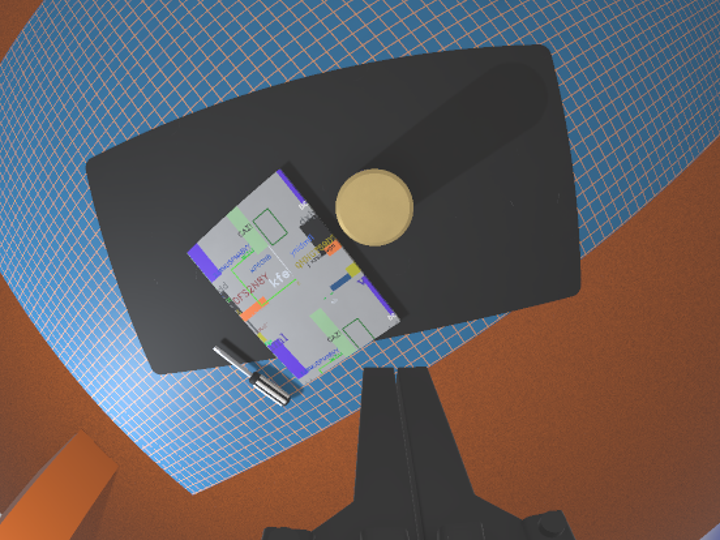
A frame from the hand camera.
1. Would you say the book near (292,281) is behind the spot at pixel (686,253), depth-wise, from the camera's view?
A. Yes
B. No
B.
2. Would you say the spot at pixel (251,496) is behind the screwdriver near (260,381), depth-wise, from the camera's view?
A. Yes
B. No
A.
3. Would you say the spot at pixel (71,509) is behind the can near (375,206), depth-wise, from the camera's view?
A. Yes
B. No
A.
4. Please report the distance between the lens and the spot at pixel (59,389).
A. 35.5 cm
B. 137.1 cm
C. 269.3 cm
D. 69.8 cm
B.
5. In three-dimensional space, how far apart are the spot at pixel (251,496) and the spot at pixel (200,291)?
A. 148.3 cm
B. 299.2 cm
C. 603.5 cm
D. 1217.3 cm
A.
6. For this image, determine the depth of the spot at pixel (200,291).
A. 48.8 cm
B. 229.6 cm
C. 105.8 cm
A.
